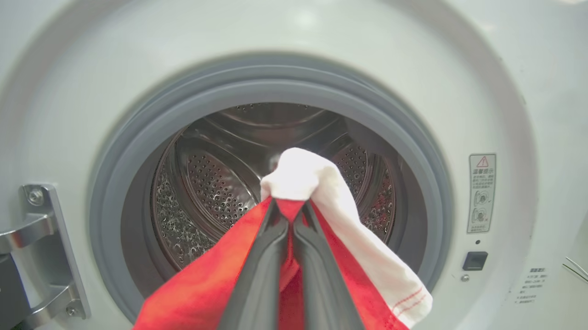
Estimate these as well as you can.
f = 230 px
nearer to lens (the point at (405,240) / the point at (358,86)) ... the point at (358,86)
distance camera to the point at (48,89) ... 13.3 cm
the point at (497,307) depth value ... 20.7 cm
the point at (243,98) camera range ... 14.7 cm
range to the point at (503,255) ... 19.9 cm
